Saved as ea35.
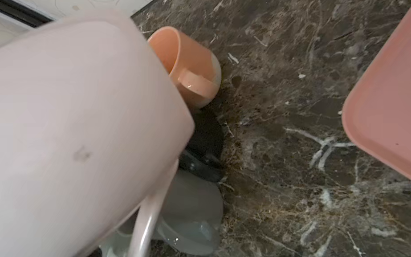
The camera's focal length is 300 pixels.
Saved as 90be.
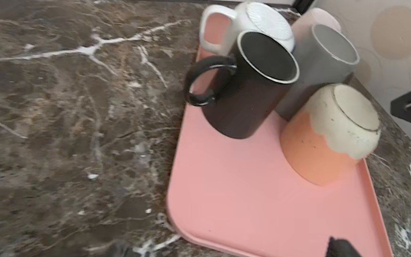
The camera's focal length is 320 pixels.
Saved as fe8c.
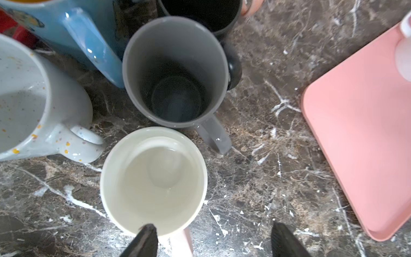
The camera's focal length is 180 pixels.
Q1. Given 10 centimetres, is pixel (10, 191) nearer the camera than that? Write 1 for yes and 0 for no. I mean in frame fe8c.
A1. 0

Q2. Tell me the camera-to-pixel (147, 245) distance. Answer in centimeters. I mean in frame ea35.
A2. 10.3 centimetres

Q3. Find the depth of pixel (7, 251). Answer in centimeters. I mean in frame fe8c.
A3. 21.3 centimetres

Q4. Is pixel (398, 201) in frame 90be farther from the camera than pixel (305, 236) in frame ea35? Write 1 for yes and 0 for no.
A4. 1

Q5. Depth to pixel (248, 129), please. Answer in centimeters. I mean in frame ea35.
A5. 38.4 centimetres

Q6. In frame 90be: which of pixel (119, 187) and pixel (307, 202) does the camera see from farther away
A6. pixel (307, 202)

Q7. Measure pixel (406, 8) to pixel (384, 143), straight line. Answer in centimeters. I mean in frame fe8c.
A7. 25.1 centimetres

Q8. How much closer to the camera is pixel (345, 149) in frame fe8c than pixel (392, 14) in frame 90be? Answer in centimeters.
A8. 31.4 centimetres

